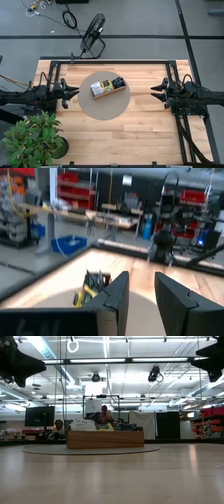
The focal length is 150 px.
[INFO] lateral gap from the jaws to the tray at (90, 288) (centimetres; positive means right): -10.6
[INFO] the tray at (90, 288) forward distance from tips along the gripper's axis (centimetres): 22.5
